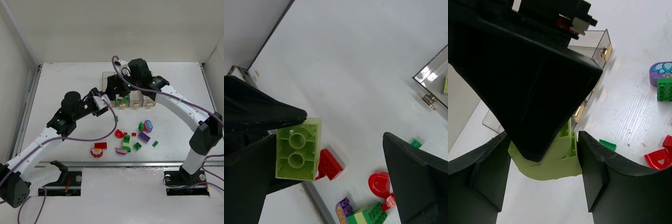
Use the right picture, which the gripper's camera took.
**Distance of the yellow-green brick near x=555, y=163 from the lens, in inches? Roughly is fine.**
Depth: 5 inches.

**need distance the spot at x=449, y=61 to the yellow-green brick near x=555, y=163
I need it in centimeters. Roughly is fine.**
Close to 9 centimeters.

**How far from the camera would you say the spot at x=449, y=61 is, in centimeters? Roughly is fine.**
Looks like 7 centimeters.

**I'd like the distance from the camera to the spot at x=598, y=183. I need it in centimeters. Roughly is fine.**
It's 9 centimeters away.

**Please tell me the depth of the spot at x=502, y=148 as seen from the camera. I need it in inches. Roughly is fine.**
Looks like 5 inches.

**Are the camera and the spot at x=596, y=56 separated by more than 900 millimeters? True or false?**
false

